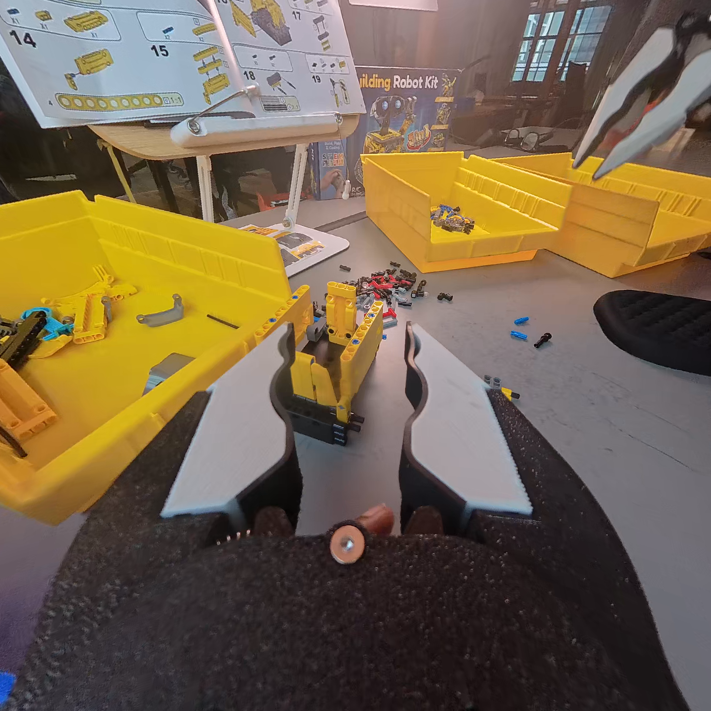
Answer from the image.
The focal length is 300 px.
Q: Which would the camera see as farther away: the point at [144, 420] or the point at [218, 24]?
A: the point at [218, 24]
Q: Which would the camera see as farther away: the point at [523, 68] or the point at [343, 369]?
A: the point at [523, 68]
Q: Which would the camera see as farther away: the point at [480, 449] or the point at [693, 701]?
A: the point at [693, 701]
